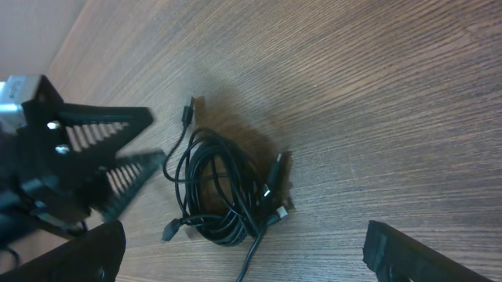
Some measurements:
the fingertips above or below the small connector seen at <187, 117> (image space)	Below.
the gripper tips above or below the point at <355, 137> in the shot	Below.
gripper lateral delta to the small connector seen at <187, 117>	6.6 centimeters to the left.
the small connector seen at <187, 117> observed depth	27.0 centimeters.
